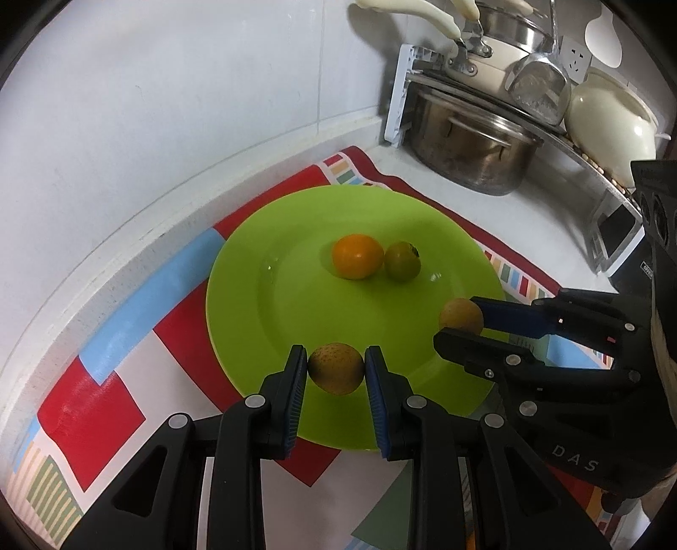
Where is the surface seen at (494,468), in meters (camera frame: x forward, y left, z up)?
(0.044, -0.039, -0.045)

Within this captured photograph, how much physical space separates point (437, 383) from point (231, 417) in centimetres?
12.3

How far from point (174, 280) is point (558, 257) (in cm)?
42.0

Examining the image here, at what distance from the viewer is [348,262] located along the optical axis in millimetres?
176

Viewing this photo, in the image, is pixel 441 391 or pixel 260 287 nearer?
pixel 441 391

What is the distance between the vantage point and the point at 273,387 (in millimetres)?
87

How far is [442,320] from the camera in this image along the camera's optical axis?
0.443ft

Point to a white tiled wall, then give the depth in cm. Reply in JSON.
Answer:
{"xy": [169, 106], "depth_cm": 11.5}

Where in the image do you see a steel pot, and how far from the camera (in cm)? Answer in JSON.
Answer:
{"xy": [470, 144], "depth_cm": 25.1}

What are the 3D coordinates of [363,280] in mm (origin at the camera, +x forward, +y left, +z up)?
(191, -20, 5)

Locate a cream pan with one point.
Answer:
(487, 55)

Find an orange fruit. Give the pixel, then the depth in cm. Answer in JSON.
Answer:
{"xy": [356, 256], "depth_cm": 17.7}

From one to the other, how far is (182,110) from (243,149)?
0.074 metres

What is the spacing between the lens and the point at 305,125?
23.5 centimetres

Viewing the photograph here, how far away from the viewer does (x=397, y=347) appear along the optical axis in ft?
0.536

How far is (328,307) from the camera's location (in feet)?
0.579

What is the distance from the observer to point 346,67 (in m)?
0.216

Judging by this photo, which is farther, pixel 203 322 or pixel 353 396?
pixel 203 322

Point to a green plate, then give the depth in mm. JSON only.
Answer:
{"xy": [262, 322], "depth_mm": 160}

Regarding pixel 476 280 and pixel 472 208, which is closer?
pixel 476 280

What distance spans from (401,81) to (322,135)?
0.453ft

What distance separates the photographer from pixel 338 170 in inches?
10.26

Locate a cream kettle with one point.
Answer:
[609,123]
